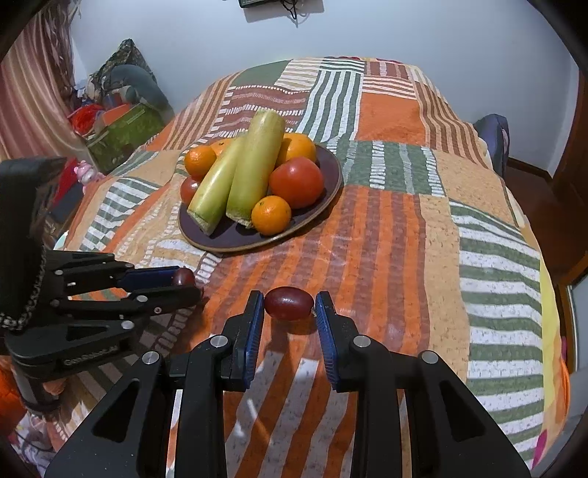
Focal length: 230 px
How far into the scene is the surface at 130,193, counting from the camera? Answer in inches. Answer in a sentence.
The surface at 130,193 lies at roughly 12.9 inches from the camera.

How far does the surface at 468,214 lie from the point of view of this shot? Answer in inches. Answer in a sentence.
Seen from the camera, the surface at 468,214 lies at a depth of 6.9 inches.

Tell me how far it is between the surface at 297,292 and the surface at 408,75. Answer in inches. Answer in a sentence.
A straight line from the surface at 297,292 to the surface at 408,75 would be 22.5 inches long.

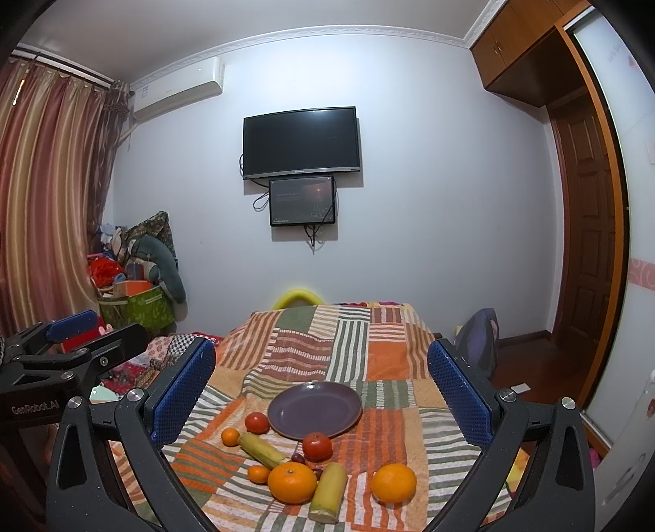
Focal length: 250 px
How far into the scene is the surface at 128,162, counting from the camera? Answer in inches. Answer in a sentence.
The surface at 128,162 lies at roughly 61.5 inches from the camera.

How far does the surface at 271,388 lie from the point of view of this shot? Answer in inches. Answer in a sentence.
Seen from the camera, the surface at 271,388 lies at a depth of 22.4 inches.

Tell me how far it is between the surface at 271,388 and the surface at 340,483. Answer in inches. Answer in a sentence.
A straight line from the surface at 271,388 to the surface at 340,483 would be 13.9 inches long.

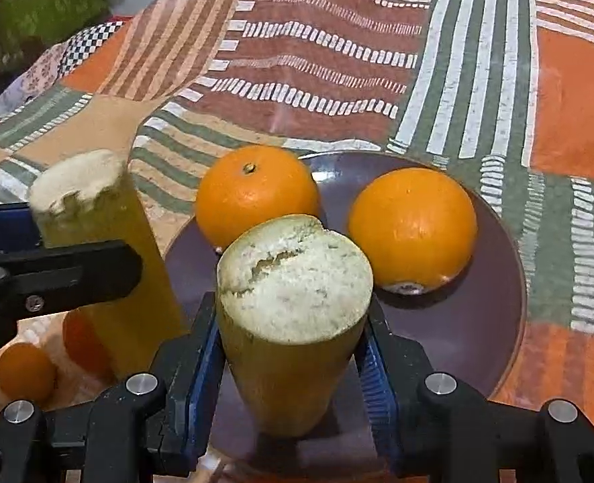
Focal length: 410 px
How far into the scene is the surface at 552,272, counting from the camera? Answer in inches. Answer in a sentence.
The surface at 552,272 lies at roughly 7.6 inches from the camera.

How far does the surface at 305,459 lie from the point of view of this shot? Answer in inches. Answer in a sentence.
Seen from the camera, the surface at 305,459 lies at a depth of 6.1 inches.

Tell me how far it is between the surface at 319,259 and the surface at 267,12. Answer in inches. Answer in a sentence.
A straight line from the surface at 319,259 to the surface at 267,12 would be 13.9 inches long.

